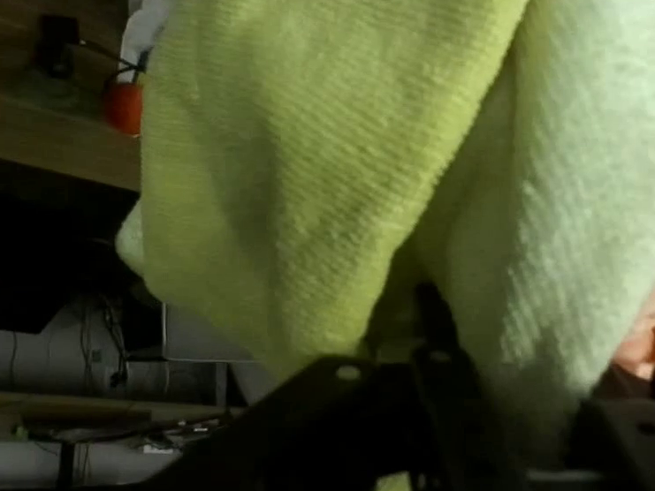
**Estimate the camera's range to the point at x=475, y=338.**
0.121 metres

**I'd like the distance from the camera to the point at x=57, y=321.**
2.477 metres

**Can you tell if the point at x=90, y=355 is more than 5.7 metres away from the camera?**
Nope

